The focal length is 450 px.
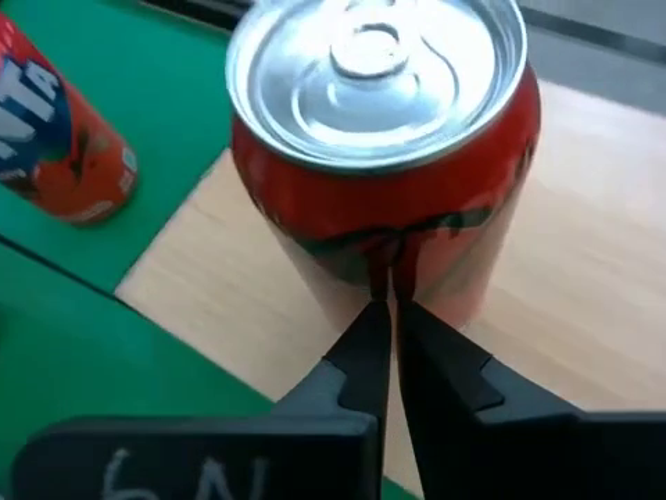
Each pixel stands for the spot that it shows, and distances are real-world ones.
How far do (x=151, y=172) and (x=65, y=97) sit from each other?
2.85 inches

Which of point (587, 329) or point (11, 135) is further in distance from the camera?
point (11, 135)

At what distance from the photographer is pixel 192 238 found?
219mm

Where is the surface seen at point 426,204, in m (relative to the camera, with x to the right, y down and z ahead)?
(0.019, -0.009, 0.090)

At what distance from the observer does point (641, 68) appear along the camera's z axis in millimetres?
1214

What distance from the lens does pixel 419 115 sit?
0.286ft

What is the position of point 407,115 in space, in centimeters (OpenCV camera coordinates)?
(1.5, -2.6, 8.8)

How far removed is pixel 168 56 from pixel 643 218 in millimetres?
329

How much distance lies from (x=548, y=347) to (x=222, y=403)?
0.514 ft

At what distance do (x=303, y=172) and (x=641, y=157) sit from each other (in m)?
0.18

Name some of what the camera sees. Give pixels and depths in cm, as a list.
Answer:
- Fanta can [33,132]: 22.3 cm

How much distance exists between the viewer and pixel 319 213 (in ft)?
0.31

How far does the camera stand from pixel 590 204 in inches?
7.44

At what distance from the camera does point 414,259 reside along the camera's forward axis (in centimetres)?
10.0

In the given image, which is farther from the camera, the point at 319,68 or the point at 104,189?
the point at 104,189

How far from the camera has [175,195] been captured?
0.29 m

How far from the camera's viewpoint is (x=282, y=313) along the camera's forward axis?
196mm

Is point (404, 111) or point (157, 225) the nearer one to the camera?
point (404, 111)
